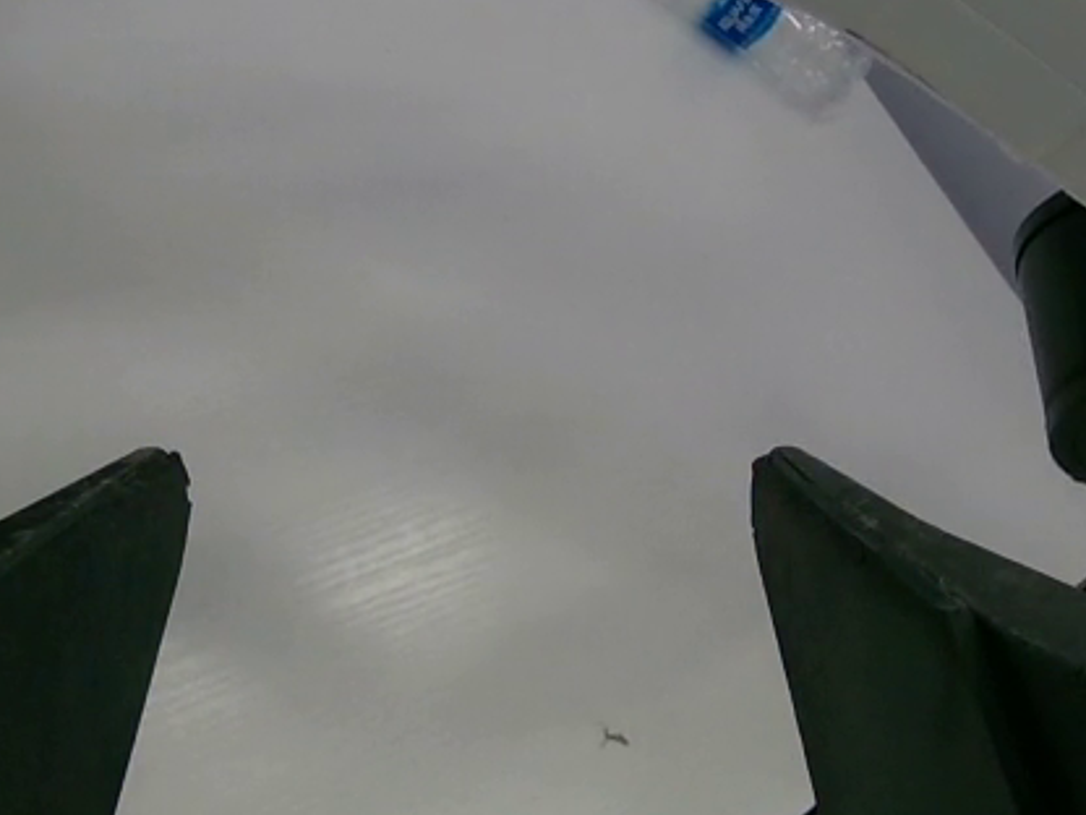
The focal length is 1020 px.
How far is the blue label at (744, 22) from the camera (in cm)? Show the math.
True size ≈ 4.6 cm
Edge pixels: (710, 5), (766, 33)
Size in the image = √((766 − 710)² + (33 − 5)²) = 63 px
Distance from the camera = focal length × true size ÷ size in the image = 1020 × 4.6 ÷ 63 = 74.5 cm
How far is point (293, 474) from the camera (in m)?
0.426
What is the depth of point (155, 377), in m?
0.417
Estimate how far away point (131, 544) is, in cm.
12.8
